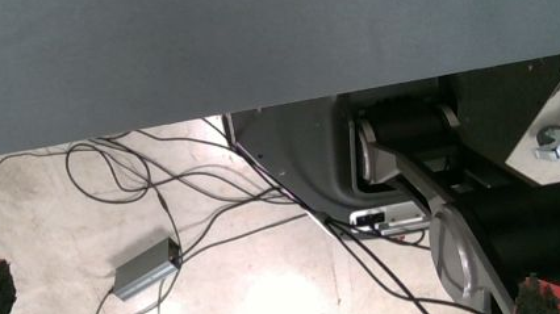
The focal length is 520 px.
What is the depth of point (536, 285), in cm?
9.2
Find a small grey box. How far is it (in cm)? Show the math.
Location: (155, 263)
Opposite edges: (114, 286), (179, 249)
Apparent span = sqrt((179 - 114)**2 + (286 - 249)**2) = 75 px
True span ~ 24.4 cm
Distance = focal length * true span / apparent span = 520 * 24.4 / 75 = 169.2 cm
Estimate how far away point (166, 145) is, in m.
1.394
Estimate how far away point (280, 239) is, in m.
1.609
